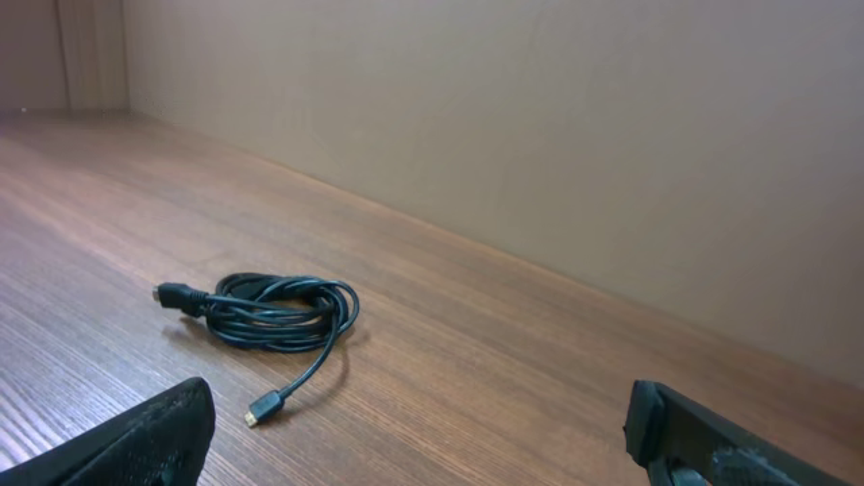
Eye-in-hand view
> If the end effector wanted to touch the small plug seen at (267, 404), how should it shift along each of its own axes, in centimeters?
11.3 to the left / 16.0 down / 15.9 forward
